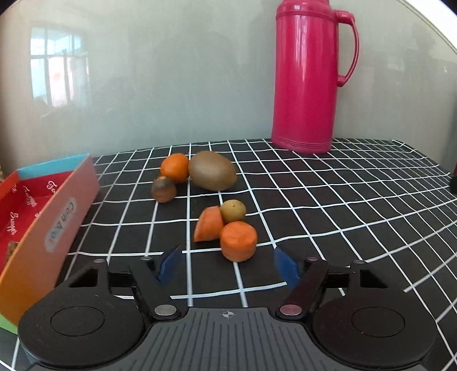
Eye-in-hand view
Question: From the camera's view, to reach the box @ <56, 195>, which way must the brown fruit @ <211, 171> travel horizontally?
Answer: left

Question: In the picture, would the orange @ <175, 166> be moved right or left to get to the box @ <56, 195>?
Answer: left

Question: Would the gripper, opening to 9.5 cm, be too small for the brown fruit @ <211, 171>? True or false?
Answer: false

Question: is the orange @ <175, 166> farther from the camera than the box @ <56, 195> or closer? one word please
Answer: farther

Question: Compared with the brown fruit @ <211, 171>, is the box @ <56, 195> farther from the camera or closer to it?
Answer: closer

